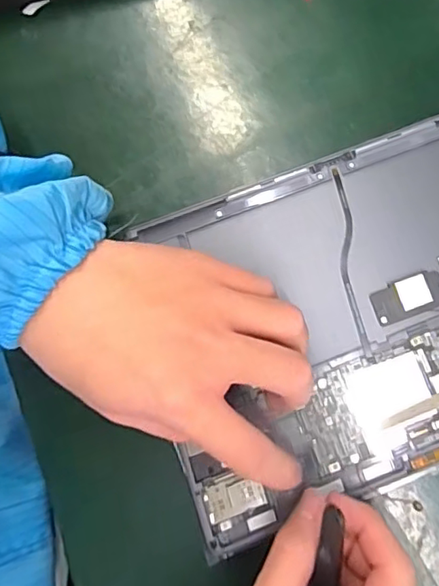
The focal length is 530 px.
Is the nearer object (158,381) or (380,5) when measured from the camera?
(158,381)

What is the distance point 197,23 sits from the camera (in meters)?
0.330

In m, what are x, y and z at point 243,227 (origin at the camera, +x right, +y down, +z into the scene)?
(0.015, -0.039, 0.299)

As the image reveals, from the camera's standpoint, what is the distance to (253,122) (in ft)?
1.062

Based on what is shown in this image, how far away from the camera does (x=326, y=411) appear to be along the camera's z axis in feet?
0.950

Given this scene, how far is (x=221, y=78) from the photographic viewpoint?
32.7 cm

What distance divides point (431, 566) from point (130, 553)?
159mm

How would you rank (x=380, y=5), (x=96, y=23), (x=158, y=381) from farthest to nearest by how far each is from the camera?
(x=96, y=23) → (x=380, y=5) → (x=158, y=381)

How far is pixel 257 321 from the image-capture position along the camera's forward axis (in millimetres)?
246

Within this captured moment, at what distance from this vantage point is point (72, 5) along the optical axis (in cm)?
34.7

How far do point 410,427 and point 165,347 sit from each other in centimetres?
13.8

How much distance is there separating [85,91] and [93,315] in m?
0.180

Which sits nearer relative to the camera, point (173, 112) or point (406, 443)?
point (406, 443)

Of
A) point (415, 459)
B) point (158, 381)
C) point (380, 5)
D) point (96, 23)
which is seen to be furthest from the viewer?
point (96, 23)

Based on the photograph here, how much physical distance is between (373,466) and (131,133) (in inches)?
9.26

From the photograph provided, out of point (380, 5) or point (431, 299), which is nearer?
point (431, 299)

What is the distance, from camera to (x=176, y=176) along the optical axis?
32.7 cm

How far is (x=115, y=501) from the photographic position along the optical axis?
0.346 meters

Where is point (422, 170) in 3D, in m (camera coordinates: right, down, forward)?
(0.117, -0.070, 0.286)

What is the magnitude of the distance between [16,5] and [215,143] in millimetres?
165

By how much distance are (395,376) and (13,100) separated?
0.946ft

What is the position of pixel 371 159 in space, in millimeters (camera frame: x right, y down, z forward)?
(87, -77, 288)

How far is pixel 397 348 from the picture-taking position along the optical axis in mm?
286
